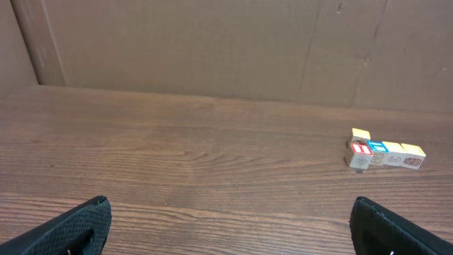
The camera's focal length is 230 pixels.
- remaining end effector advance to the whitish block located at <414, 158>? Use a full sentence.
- Projected onto the approach axis, the distance from the fingertips to the whitish block located at <414, 158> comes to 26cm.
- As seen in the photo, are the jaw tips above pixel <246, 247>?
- Yes.
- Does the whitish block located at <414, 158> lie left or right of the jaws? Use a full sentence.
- To line up with the whitish block located at <414, 158>, the gripper must shift right.
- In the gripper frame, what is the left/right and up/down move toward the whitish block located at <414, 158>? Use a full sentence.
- The alignment correction needed for the whitish block located at <414, 158> in the gripper frame is 32cm to the right and 14cm down.
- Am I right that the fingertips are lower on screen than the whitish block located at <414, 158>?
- Yes.
